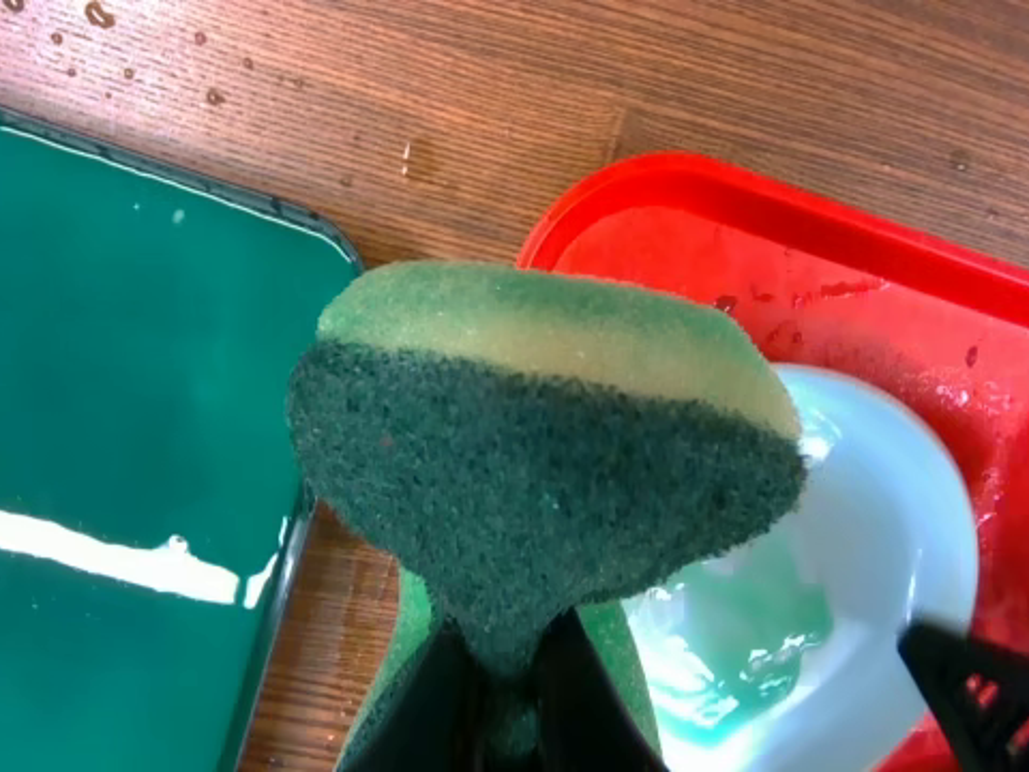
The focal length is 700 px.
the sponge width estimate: 46 mm
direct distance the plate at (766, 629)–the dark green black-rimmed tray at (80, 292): 261 mm
